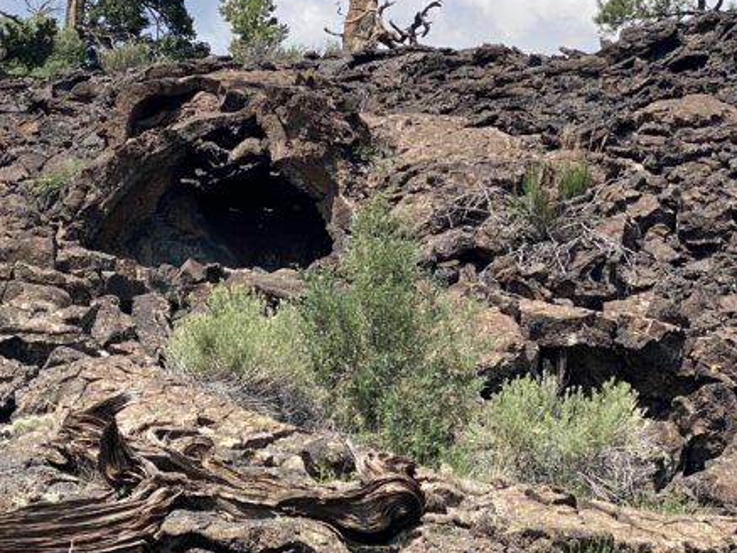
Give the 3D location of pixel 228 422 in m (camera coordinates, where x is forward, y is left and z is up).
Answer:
(10.33, 0.91, -0.94)

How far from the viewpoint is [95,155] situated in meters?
16.0

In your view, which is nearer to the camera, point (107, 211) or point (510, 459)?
point (510, 459)

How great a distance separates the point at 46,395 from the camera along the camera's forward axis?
38.4 feet

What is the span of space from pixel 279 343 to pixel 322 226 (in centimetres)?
495

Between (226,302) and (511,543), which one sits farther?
(226,302)

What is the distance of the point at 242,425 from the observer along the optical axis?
405 inches

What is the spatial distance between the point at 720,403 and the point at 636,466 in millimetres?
1075

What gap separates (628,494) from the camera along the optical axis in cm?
1096

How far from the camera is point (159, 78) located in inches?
637

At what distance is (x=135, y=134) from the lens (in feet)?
52.6

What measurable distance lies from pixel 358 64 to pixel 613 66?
324 cm

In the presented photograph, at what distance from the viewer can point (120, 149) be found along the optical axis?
1536 cm

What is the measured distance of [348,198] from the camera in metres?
16.1

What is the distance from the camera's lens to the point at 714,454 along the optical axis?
11872 mm

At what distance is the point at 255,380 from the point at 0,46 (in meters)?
13.7

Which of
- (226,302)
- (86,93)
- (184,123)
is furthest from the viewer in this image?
(86,93)

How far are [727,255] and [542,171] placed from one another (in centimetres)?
215

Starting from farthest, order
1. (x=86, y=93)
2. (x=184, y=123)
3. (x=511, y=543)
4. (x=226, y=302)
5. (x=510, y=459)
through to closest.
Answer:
(x=86, y=93)
(x=184, y=123)
(x=226, y=302)
(x=510, y=459)
(x=511, y=543)

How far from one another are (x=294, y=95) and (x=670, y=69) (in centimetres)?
478

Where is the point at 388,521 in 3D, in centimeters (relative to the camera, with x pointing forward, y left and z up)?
(874, -11, -134)

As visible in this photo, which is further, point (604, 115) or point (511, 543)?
point (604, 115)

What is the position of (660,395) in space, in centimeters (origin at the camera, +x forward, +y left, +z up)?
(1265, -233, -94)
